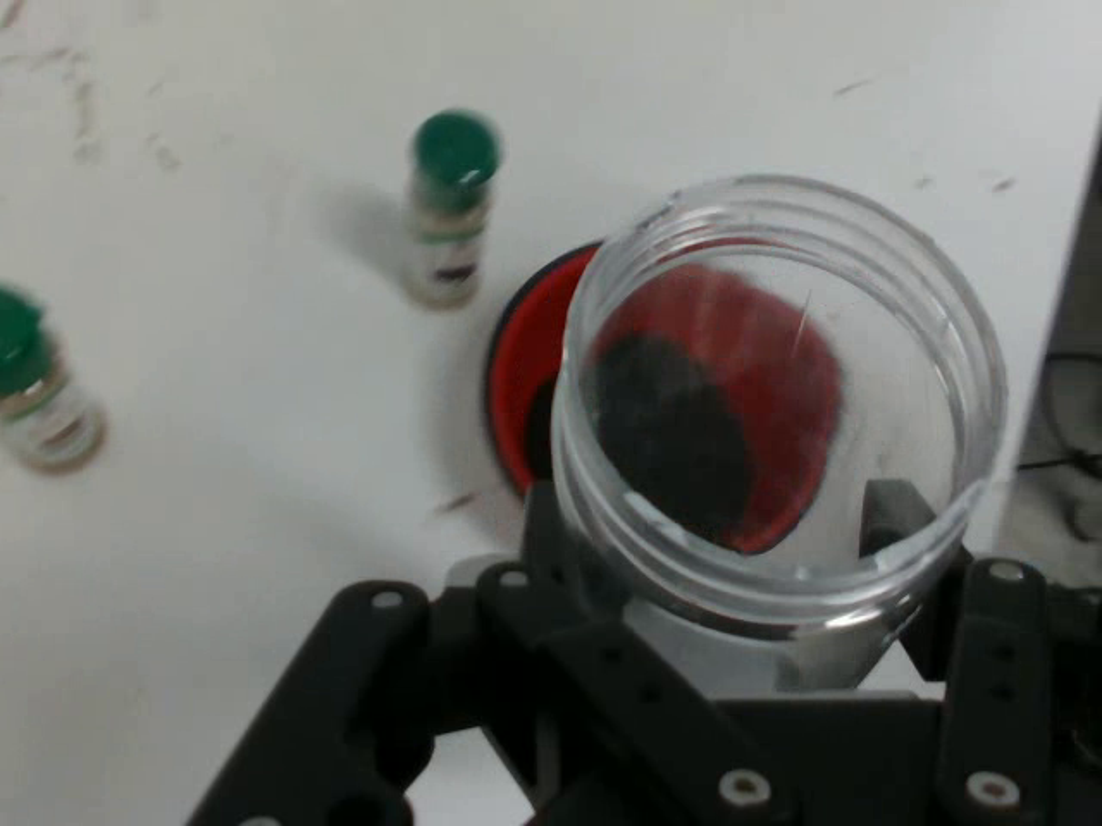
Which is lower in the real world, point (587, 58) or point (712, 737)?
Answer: Point (587, 58)
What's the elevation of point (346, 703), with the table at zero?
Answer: 13.0 in
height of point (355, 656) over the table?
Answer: 12.7 in
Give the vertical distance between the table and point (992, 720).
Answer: 13.7 in
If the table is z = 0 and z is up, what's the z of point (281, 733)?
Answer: 13.1 in
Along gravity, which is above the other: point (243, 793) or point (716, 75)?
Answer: Point (243, 793)
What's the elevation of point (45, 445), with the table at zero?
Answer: 1.4 in
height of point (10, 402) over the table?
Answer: 3.0 in
